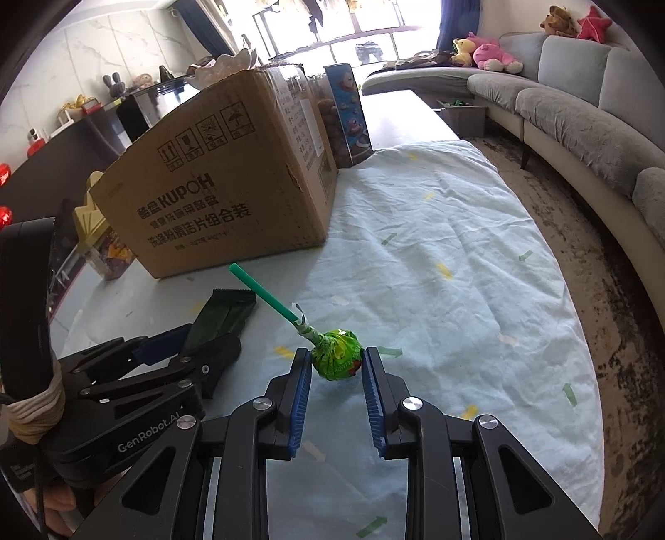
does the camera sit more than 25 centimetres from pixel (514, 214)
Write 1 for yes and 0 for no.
0
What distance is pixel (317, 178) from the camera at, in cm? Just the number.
20.4
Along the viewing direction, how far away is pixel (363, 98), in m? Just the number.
0.736
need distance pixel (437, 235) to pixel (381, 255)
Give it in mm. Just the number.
46
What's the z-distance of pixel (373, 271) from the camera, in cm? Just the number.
17.7
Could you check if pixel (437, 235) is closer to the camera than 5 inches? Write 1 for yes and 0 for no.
0
